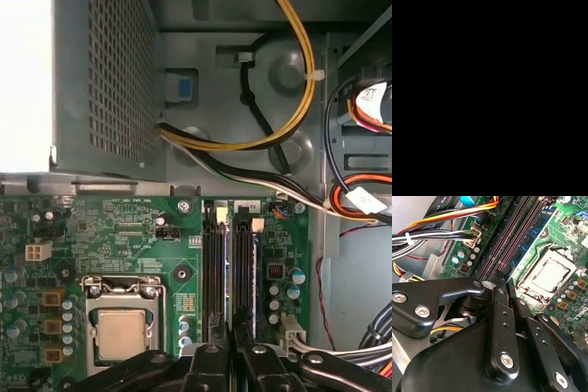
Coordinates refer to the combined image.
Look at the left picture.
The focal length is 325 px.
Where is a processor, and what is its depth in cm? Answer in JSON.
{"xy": [121, 336], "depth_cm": 20.2}
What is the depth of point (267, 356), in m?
0.10
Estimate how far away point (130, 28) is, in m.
0.12
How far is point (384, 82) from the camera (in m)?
0.14
